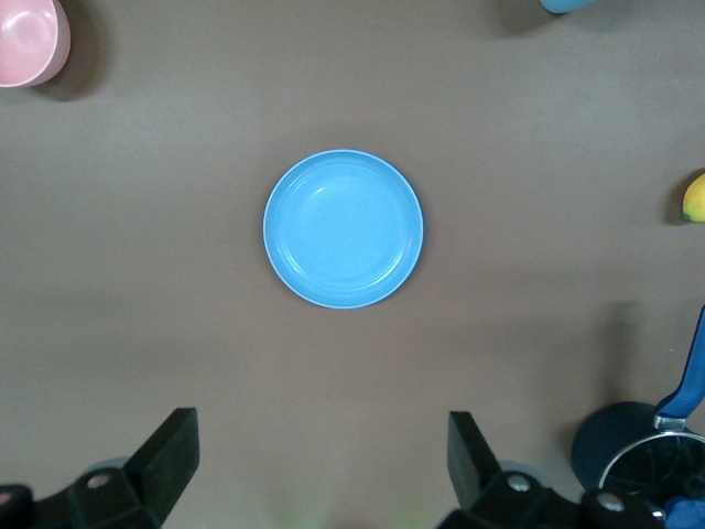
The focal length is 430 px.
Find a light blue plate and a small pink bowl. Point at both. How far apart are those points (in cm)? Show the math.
Light blue plate: pixel (344, 220), depth ≈ 54.6 cm
Small pink bowl: pixel (35, 35), depth ≈ 50.5 cm
Difference in the image plane ≈ 42.7 cm
Depth difference = 54.6 - 50.5 = 4.1 cm
Distance = √(difference in the image plane² + depth difference²) = √(42.7² + 4.1²) = 42.9 cm
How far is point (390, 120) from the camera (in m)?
0.525
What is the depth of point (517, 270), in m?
0.561
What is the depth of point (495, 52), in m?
0.507
